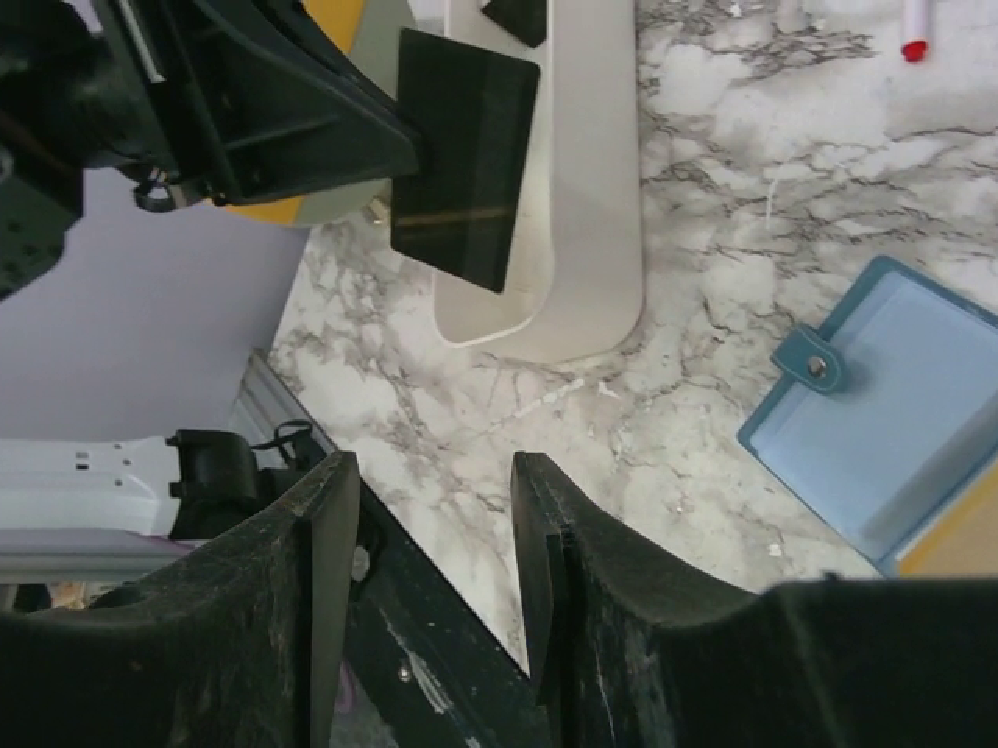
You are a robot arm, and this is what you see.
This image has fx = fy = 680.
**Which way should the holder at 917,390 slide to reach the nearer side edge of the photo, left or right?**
right

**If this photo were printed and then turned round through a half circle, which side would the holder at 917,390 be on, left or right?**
left

